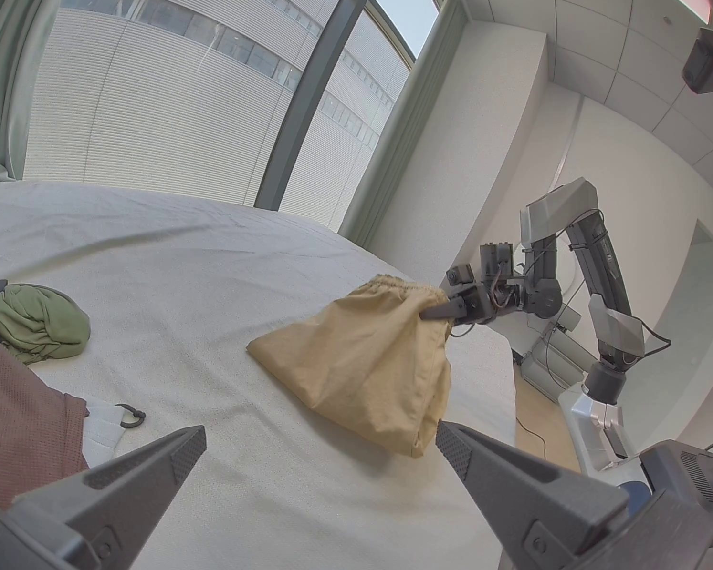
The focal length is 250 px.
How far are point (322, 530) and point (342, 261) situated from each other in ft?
2.916

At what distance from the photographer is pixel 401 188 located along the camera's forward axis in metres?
2.191

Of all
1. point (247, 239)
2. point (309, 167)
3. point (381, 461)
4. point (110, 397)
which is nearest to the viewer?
point (110, 397)

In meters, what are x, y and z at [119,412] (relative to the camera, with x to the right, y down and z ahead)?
(-0.208, 0.113, 0.139)

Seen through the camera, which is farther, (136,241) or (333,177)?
(333,177)

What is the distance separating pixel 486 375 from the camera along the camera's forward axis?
2.021ft

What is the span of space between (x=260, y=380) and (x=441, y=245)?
204.8 cm

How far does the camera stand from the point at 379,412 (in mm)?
239

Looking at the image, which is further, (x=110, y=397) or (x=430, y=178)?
(x=430, y=178)

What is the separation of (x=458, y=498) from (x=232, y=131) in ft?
5.305

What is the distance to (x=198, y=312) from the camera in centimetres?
32.1

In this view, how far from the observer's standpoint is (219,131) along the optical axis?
1.060 metres

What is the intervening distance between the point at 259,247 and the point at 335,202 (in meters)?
1.361

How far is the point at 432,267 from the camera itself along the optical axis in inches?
83.73

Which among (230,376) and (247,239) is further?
(247,239)

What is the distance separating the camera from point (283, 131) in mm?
1340

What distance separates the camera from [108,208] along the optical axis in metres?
0.467

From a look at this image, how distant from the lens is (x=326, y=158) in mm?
1641

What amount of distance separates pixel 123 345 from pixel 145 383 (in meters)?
0.063

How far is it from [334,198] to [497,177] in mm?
1360

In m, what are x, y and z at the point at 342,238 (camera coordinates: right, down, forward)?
(-0.079, -0.283, 1.492)

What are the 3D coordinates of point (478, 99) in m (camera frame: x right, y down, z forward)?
(1.105, -1.600, 1.795)

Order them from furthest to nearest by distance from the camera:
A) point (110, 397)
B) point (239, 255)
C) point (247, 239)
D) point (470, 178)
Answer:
point (470, 178)
point (247, 239)
point (239, 255)
point (110, 397)
